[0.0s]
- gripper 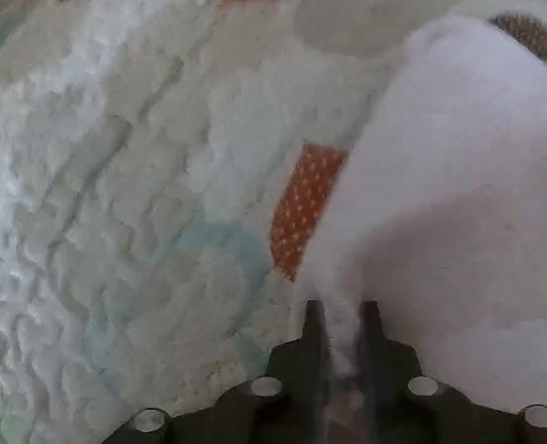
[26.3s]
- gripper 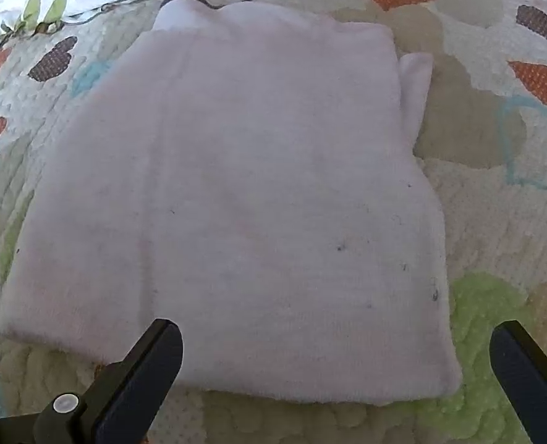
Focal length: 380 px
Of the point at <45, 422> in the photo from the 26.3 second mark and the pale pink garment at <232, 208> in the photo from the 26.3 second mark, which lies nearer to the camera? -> point at <45, 422> in the photo from the 26.3 second mark
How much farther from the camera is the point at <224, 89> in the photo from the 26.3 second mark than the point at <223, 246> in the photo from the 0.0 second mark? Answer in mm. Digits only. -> 47
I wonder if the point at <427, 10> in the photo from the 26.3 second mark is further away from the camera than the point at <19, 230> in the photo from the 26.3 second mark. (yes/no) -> yes
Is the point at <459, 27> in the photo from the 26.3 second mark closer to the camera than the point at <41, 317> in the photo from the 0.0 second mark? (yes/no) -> no
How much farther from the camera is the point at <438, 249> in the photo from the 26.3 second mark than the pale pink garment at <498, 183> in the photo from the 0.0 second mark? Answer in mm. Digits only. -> 29
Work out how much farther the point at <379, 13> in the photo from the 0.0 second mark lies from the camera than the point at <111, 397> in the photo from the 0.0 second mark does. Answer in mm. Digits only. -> 42
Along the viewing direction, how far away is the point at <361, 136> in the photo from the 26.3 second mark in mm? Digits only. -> 181
